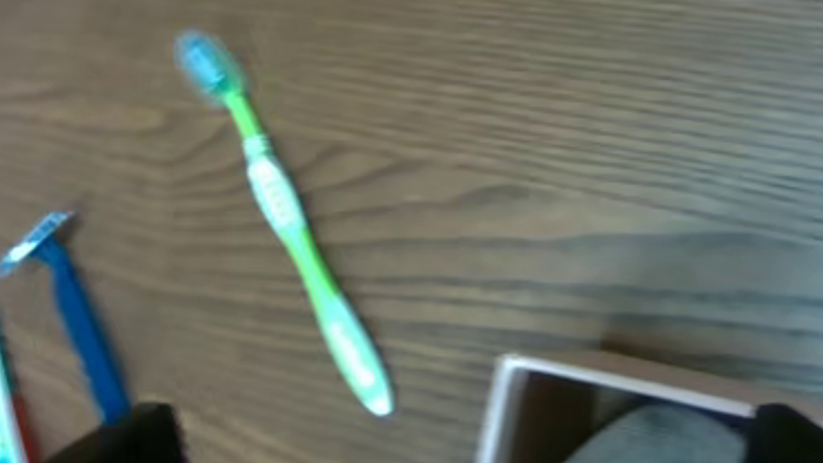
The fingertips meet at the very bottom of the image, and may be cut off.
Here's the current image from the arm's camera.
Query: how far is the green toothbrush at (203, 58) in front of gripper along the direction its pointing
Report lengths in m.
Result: approximately 0.237 m
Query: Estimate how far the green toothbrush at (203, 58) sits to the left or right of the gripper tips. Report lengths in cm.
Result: 11.0 cm to the left
